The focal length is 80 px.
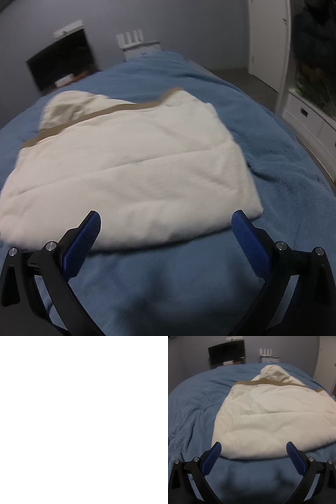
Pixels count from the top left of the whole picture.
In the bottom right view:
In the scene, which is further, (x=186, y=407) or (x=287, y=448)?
(x=186, y=407)

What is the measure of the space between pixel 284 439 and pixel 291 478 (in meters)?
0.095

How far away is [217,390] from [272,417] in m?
0.359

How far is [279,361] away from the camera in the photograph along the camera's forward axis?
128.9 cm

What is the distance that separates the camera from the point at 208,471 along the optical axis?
0.066 meters

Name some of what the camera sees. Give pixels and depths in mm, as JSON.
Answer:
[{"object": "folded cream jacket", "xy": [277, 416], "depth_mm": 185}, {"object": "blue blanket", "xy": [189, 413], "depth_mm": 302}]

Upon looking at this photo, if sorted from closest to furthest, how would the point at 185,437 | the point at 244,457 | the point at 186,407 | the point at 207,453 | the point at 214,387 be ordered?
the point at 207,453 < the point at 244,457 < the point at 185,437 < the point at 186,407 < the point at 214,387

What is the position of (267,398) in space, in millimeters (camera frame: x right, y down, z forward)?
(46, -64, 233)

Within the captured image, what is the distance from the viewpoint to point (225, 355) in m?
1.137

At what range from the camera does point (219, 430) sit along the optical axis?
0.611ft

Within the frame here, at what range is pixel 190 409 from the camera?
1.052ft

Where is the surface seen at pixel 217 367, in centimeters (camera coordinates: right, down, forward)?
(-42.8, -64.5, 78.0)

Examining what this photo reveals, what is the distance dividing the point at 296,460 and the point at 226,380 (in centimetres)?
54.6

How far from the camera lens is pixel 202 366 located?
49.10 inches

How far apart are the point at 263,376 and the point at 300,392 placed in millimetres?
192

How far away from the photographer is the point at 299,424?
17.0 cm

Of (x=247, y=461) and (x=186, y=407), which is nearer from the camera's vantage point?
(x=247, y=461)

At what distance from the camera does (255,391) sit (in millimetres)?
272
